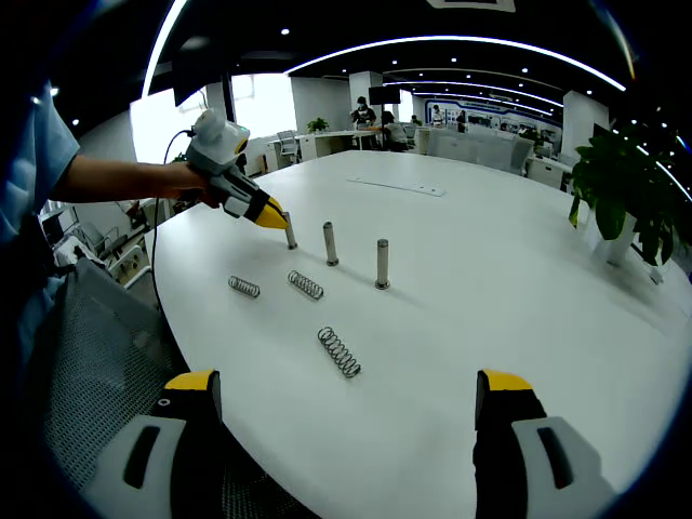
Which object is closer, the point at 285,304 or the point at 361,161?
the point at 285,304

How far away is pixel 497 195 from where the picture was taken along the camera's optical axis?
51.8 centimetres

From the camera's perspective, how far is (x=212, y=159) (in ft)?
0.71

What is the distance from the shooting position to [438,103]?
5.18 m

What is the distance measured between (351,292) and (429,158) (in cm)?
95.6

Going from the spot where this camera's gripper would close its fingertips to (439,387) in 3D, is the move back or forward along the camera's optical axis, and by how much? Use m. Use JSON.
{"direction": "forward", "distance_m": 0.030}

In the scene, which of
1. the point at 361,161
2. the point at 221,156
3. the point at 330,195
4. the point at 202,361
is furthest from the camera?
the point at 361,161

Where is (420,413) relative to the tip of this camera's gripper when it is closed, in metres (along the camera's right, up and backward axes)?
(0.048, -0.048, -0.015)

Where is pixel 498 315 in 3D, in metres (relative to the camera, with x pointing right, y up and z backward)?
(0.161, -0.051, -0.205)

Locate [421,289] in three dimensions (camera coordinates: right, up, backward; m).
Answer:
(0.081, -0.024, -0.252)

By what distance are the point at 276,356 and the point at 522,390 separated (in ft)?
0.63

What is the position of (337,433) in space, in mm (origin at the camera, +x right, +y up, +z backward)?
(-9, -120, -134)

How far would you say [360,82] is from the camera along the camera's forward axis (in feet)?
14.13

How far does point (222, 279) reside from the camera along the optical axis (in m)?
0.30

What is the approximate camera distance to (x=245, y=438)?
0.415ft

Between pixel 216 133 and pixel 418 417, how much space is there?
34.6cm

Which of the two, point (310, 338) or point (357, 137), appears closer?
point (310, 338)

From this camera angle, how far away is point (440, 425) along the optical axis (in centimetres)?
12.9

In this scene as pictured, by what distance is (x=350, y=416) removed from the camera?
14.5 cm

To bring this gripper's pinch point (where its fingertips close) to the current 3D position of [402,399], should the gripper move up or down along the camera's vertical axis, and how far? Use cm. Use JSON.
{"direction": "down", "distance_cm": 4.0}

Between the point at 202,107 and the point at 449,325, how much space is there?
4971 millimetres

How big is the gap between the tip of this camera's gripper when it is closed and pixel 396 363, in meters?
0.07

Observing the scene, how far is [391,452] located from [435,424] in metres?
0.04

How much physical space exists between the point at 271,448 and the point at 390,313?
6.66 inches

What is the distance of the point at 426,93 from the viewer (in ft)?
16.81

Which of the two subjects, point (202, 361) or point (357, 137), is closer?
point (202, 361)

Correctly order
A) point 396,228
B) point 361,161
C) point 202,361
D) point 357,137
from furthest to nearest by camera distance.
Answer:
point 357,137
point 361,161
point 396,228
point 202,361
